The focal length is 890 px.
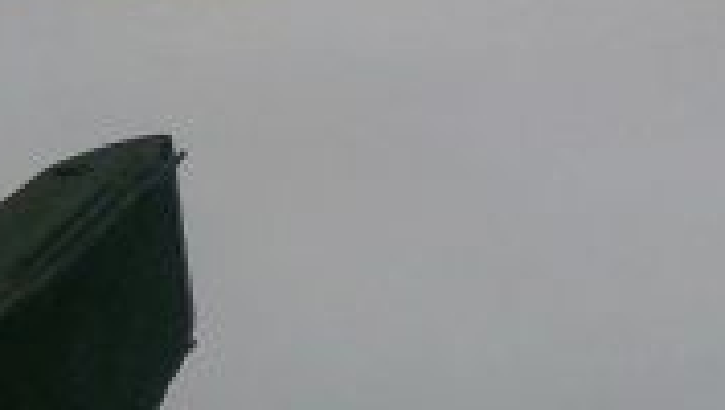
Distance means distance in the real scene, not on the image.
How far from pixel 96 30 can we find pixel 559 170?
0.198 m

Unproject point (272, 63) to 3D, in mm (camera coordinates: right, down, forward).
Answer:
(-33, -53, 339)

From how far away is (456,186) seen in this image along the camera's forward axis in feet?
0.884

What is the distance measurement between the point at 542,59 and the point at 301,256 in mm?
144

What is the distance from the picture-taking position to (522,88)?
1.046ft

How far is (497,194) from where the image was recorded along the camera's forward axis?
26.5 centimetres

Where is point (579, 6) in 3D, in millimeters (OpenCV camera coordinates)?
(96, -88, 379)

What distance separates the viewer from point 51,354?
0.244 feet

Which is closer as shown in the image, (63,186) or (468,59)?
(63,186)

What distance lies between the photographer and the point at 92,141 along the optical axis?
0.973 ft

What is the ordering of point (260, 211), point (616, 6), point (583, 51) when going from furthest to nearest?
point (616, 6) → point (583, 51) → point (260, 211)

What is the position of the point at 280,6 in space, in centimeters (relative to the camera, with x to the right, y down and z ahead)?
(-3.4, -8.5, 38.2)

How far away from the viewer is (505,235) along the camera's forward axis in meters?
0.248

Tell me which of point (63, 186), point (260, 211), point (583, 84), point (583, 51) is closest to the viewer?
point (63, 186)

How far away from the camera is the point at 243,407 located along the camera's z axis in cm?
20.3

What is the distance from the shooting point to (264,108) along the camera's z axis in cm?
31.2

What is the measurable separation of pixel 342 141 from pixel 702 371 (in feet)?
0.451

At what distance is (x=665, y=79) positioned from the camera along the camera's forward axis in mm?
322

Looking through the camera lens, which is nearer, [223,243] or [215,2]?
[223,243]

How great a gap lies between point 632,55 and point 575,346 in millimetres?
168

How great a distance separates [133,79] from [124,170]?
0.253 m
